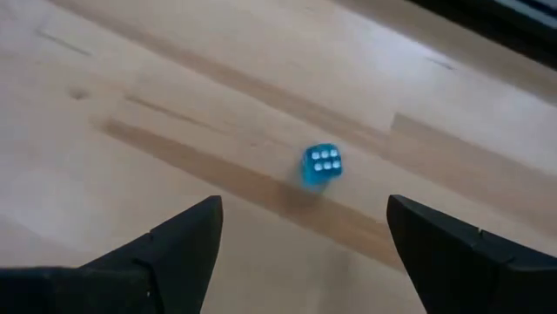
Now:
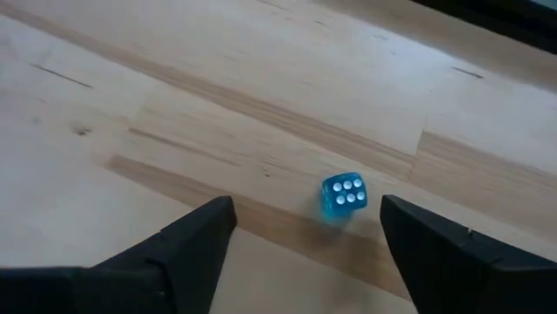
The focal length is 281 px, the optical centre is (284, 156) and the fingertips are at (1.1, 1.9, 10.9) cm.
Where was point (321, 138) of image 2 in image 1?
[305, 116]
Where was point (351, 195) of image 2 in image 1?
[327, 164]
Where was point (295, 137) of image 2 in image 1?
[281, 111]
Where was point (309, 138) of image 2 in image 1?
[294, 115]
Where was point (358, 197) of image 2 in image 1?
[333, 165]
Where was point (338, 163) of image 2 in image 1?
[319, 138]
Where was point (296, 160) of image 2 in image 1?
[281, 133]
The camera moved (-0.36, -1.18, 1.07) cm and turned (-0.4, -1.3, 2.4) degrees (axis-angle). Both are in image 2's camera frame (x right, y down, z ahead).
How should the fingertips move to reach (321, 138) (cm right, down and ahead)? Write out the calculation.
Same point in image 1: (305, 116)
Lens distortion: small
Without the rotation = (305, 116) rotated by (0.4, 1.3, -2.4) degrees = (310, 113)
Disparity in y = 113 - 138 = -25 px
Pixels from centre = 113 - 156 = -43 px
Depth = (focal length × move down - pixels from centre × move ahead) / disparity = (281 × (-1.18) - (-43) × 1.07) / (-25) = (-331.58 - (-46.01)) / (-25) = -285.57 / (-25) = 11.4 cm
Right of the camera = (x - centre x) × depth / focal length = (321 - 284) × 11.4 / 281 = 1.5 cm
Down from the camera = (y - centre y) × depth / focal length = (138 - 156) × 11.4 / 281 = -0.7 cm
Offset = (right, down, depth) - fingertips = (1.5, -0.7, 11.4) - (1.1, 1.9, 10.9) = (0.4, -2.6, 0.5) cm
Between the fingers? no
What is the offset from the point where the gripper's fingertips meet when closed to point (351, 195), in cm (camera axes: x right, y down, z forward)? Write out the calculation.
Same point in image 1: (327, 164)
Lens distortion: small
Without the rotation = (327, 164) rotated by (0.4, 1.3, -2.4) degrees = (334, 160)
Disparity in y = 160 - 195 = -35 px
Pixels from centre = 160 - 156 = 4 px
Depth = (focal length × move down - pixels from centre × move ahead) / disparity = (281 × (-1.18) - 4 × 1.07) / (-35) = (-331.58 - 4.28) / (-35) = -335.86 / (-35) = 9.6 cm
Right of the camera = (x - centre x) × depth / focal length = (351 - 284) × 9.6 / 281 = 2.3 cm
Down from the camera = (y - centre y) × depth / focal length = (195 - 156) × 9.6 / 281 = 1.3 cm
Offset = (right, down, depth) - fingertips = (2.3, 1.3, 9.6) - (1.1, 1.9, 10.9) = (1.2, -0.6, -1.3) cm
Between the fingers? yes
